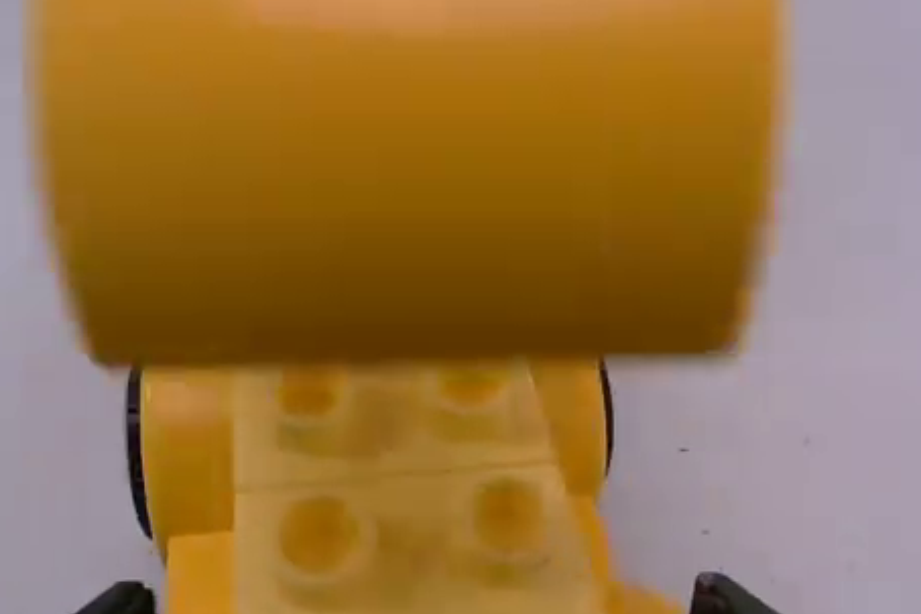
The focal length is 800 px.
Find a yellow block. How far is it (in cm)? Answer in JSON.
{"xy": [427, 96], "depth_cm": 3.5}
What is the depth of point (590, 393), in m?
0.099
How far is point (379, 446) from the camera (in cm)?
7.8
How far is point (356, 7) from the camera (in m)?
0.035
